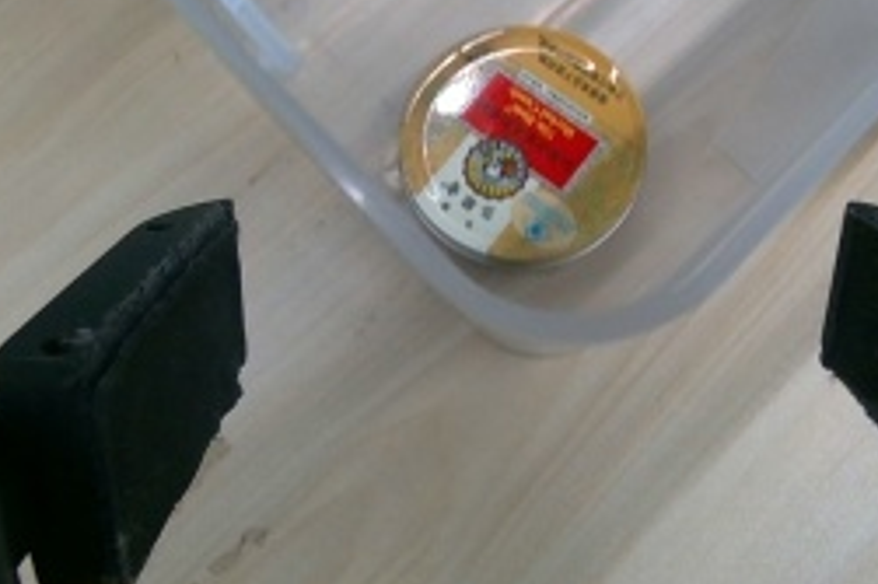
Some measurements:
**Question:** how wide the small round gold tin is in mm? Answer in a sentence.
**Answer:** I'd estimate 67 mm.

